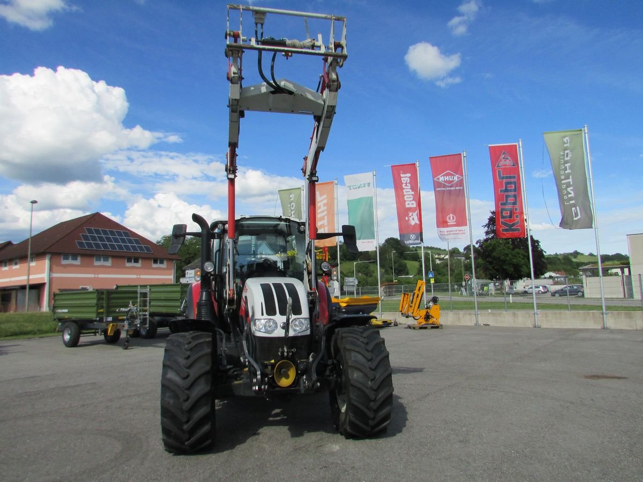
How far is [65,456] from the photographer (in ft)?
15.9

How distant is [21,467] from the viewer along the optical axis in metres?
4.54

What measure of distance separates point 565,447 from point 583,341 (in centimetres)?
1062

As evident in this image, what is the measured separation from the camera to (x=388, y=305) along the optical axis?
1142 inches

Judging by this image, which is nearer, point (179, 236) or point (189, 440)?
point (189, 440)

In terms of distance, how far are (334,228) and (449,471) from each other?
1966 cm

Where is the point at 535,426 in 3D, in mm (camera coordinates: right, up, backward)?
(2442, -2124, -5508)

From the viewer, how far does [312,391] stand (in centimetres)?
481

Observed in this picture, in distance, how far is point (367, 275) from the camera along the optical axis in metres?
77.8

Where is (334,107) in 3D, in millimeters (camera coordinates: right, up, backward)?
(154, 1633, -5906)

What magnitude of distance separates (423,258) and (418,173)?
13.3ft

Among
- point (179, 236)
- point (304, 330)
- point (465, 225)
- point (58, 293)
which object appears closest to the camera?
point (304, 330)

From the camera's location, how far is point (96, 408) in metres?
6.86

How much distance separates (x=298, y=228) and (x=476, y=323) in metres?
16.1

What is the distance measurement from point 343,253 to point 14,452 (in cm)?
3638

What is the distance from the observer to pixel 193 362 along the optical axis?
4.68 metres

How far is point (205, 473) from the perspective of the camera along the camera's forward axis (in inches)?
167

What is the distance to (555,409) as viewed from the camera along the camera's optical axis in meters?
6.22

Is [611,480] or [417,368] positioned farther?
[417,368]

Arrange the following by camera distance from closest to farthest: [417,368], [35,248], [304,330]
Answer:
1. [304,330]
2. [417,368]
3. [35,248]

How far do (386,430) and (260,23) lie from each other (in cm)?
475

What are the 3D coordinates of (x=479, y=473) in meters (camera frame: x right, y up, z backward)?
(1.36, -1.99, -4.13)

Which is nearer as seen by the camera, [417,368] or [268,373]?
[268,373]
